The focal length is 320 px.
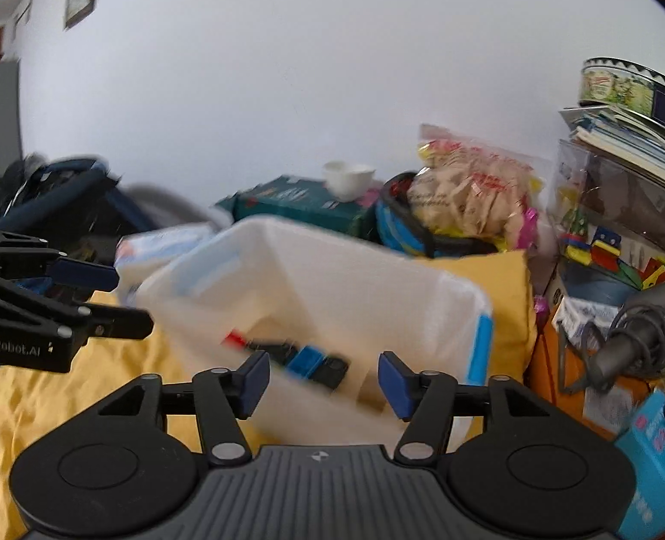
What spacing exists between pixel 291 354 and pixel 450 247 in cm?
31.0

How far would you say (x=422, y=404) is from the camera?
3.05 inches

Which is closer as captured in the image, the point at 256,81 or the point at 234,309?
the point at 234,309

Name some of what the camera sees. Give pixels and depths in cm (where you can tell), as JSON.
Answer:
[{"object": "green box", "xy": [294, 201], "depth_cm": 60.5}, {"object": "small white cup", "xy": [349, 178], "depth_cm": 57.8}, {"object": "round tin", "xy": [625, 87]}, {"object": "bin", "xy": [415, 291], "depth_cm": 30.7}, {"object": "yellow cloth", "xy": [50, 394]}]

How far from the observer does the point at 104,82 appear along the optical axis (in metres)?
0.83

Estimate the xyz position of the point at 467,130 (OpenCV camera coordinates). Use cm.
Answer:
(27.6, -28.8, 57.3)

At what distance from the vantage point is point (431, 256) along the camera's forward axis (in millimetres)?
511

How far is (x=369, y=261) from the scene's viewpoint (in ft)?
1.04

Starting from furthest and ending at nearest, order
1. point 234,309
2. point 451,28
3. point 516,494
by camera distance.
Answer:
point 451,28 > point 234,309 > point 516,494

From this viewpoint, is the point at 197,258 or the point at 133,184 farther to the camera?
the point at 133,184

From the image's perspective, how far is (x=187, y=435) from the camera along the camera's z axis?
10.36 inches

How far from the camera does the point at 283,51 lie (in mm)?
622

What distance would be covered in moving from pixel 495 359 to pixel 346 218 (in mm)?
336

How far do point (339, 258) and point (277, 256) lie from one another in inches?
3.18

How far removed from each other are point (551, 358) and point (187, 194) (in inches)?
40.41

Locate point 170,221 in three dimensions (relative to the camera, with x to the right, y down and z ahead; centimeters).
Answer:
(-57.1, -17.7, 102.5)

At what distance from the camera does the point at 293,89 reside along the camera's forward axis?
26.20 inches

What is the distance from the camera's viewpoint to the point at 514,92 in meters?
0.49
